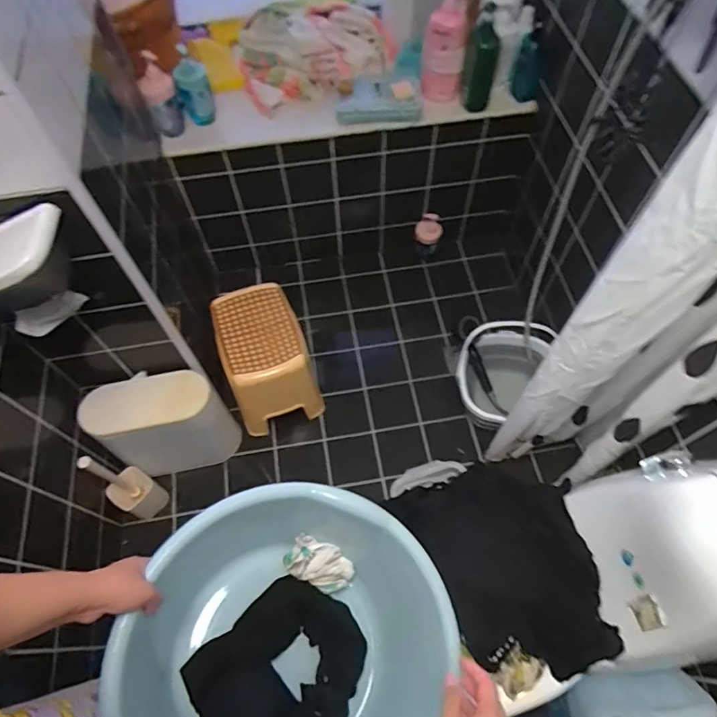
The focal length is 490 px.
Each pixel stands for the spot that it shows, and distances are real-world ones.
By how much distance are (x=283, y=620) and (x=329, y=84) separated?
1365 mm

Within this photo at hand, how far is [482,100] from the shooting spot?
4.629ft

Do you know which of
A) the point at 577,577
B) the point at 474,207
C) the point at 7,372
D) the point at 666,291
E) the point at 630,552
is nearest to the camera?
the point at 666,291

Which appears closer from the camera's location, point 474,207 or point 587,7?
point 587,7

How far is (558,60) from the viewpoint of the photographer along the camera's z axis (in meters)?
1.316

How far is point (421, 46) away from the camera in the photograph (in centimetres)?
140.2

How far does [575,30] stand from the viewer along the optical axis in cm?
122.4

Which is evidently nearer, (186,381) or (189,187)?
(186,381)

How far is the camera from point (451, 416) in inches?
59.73

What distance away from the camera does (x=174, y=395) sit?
121.6 centimetres

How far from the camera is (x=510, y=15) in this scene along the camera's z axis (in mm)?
1247

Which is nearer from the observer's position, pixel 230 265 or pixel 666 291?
pixel 666 291

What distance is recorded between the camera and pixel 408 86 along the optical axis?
144.1 cm

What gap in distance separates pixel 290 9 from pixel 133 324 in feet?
3.202

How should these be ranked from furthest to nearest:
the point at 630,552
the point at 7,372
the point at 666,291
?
the point at 7,372 → the point at 630,552 → the point at 666,291

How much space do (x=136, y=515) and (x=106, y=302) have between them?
0.646 metres

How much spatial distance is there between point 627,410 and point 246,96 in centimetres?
130.8

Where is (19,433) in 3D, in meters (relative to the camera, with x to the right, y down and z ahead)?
(-0.799, 0.178, 1.159)

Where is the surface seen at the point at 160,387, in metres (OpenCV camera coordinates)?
(-0.494, 0.073, 1.229)

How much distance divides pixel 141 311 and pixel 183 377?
223mm

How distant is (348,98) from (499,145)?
47.4 cm

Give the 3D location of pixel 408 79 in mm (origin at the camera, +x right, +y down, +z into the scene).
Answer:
(144, -797, 1438)

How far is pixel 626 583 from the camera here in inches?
29.79
